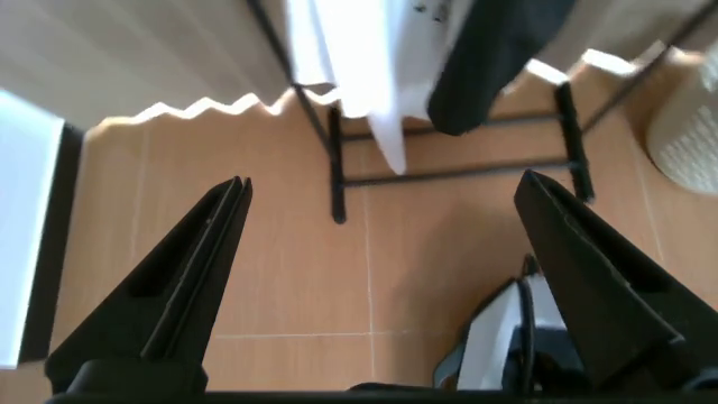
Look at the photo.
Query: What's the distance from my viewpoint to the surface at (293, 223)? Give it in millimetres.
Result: 1211 mm.
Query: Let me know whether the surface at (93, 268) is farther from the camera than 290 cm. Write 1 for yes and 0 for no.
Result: 0
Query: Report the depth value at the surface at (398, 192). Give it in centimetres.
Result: 118.8 cm.
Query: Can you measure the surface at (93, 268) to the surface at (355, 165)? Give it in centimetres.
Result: 100.5 cm.
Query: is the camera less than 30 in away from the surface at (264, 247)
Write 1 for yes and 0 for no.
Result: 0
